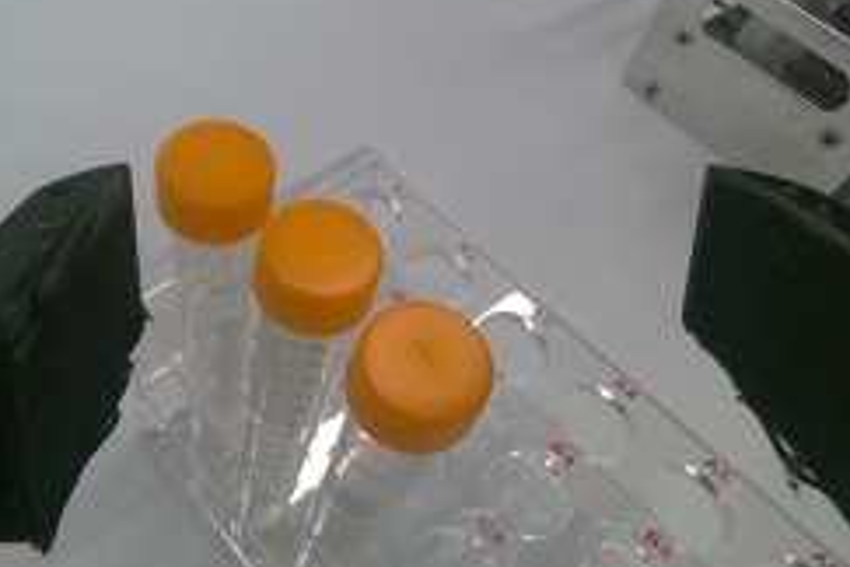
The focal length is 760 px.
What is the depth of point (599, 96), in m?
0.35
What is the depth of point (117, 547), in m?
0.20
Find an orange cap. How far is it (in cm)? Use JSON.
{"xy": [421, 376], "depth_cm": 11.0}
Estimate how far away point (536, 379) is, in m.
0.17
